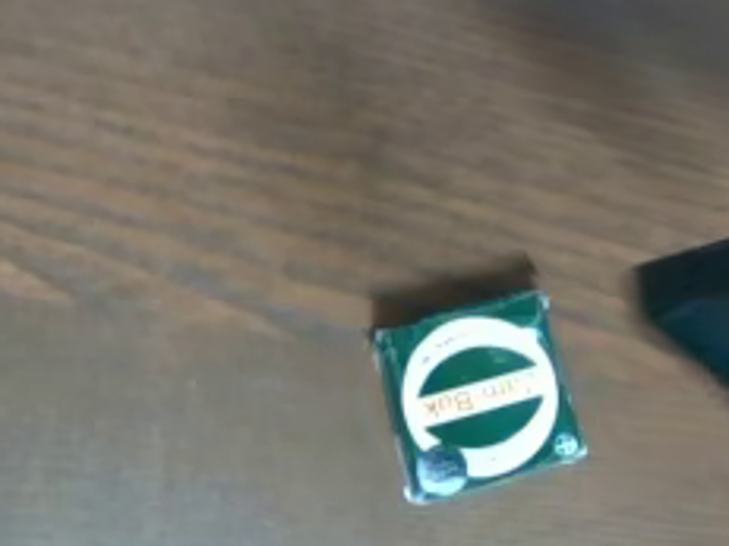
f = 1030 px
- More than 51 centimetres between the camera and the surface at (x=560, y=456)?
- no
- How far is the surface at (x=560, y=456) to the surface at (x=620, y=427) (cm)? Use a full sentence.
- As the crow flies, the surface at (x=560, y=456) to the surface at (x=620, y=427) is 4 centimetres.
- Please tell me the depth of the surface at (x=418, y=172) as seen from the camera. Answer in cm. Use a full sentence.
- From where the picture was taken, the surface at (x=418, y=172) is about 40 centimetres away.
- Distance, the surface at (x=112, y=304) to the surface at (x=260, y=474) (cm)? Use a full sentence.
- The surface at (x=112, y=304) and the surface at (x=260, y=474) sit about 8 centimetres from each other.
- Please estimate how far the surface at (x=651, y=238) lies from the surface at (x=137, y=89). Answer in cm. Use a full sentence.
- From the surface at (x=651, y=238) to the surface at (x=137, y=89) it is 21 centimetres.
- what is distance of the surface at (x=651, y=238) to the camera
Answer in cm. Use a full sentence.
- The range from the camera to the surface at (x=651, y=238) is 40 centimetres.
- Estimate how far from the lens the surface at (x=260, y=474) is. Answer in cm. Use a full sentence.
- The photo places the surface at (x=260, y=474) at a depth of 37 centimetres.
